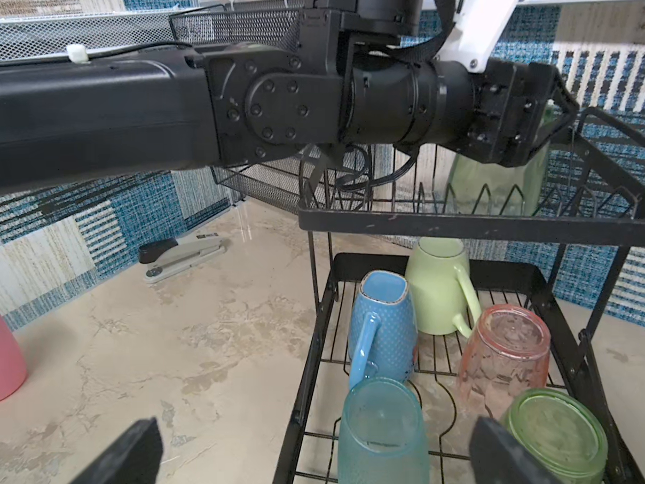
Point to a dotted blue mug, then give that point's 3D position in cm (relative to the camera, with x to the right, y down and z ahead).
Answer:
(384,327), at (6.5, 8.3, 38.1)

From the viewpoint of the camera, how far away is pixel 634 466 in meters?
0.300

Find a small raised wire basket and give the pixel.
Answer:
(472,224)

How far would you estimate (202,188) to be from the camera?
2.855 feet

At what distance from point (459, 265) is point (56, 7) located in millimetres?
708

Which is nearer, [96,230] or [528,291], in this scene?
[528,291]

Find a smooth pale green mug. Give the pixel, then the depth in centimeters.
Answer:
(436, 283), 44.6 centimeters

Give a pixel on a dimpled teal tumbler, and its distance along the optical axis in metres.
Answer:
(382, 460), 0.253 metres

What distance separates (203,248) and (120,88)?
0.520 metres

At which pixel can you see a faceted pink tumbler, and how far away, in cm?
(503, 355), 34.3 cm

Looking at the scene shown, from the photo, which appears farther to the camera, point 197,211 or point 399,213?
point 197,211

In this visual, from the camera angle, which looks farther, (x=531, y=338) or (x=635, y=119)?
(x=635, y=119)

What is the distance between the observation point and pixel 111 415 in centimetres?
43.8

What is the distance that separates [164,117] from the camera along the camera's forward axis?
19.7cm

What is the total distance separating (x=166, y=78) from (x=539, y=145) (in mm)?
283

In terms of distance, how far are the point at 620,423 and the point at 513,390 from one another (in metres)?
0.139

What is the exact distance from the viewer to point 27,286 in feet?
2.075

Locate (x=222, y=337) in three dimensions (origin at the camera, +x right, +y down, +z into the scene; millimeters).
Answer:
(-148, 131, 532)

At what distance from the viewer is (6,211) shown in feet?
1.906

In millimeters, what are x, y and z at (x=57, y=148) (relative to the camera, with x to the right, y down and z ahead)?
(-138, -45, 184)

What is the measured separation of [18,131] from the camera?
0.174 meters

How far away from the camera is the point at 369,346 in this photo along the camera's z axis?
37.5 centimetres
